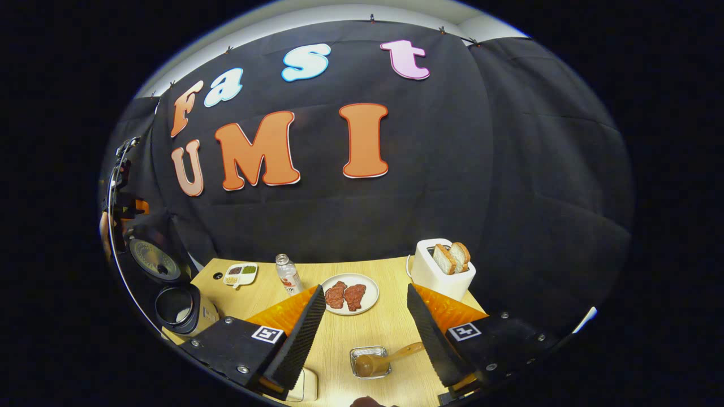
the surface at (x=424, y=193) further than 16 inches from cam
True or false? True.
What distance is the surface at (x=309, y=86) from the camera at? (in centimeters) Approximately 49.9 centimeters.
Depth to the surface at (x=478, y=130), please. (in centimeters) Approximately 60.4 centimeters.
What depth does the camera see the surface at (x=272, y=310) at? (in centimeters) Approximately 9.0 centimeters.
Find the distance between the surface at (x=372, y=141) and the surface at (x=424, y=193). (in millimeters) Approximately 307 millimeters.
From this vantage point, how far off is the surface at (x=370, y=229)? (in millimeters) Approximately 732 millimeters.
